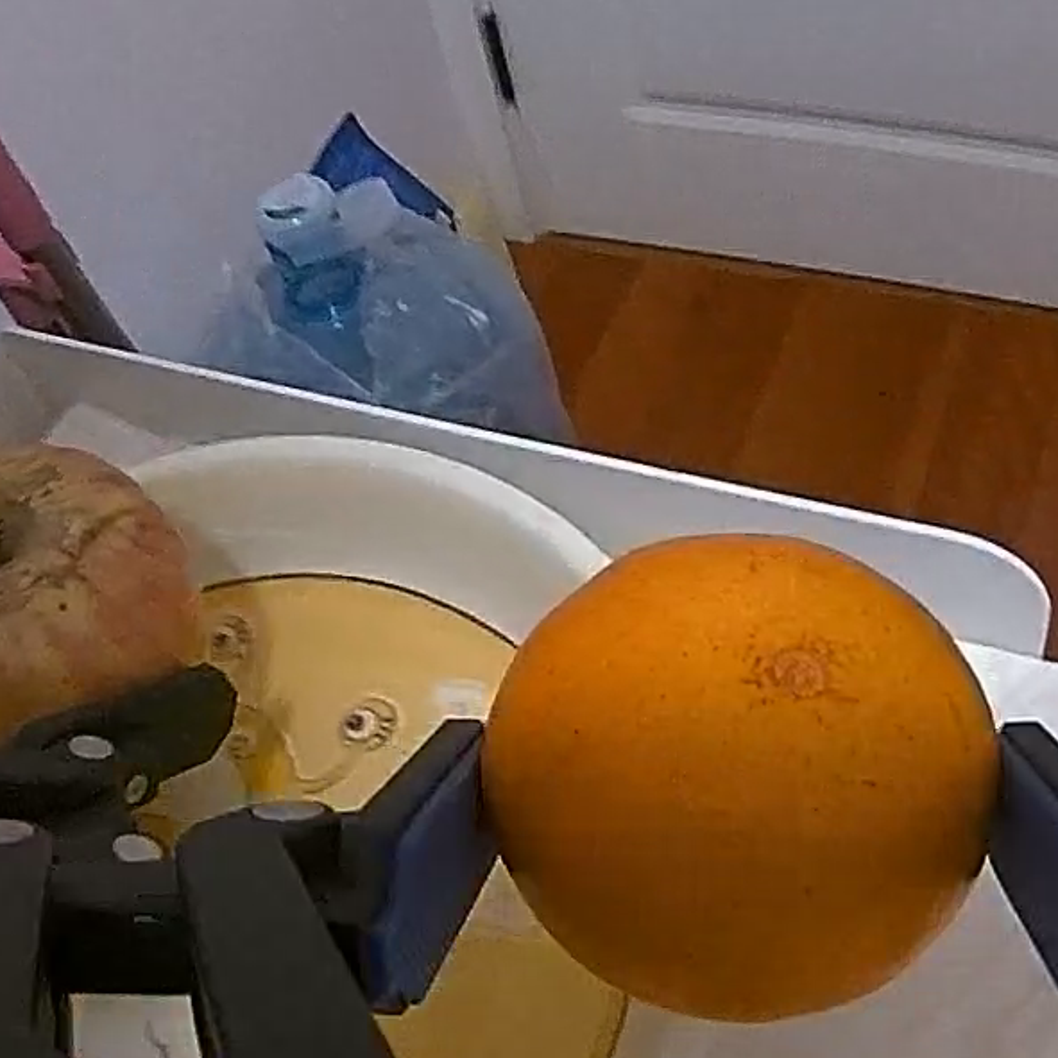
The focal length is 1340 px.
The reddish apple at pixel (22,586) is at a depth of 8.1 in.
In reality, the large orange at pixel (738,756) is 1.9 in wide.
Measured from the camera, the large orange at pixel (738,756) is 4.6 in away.
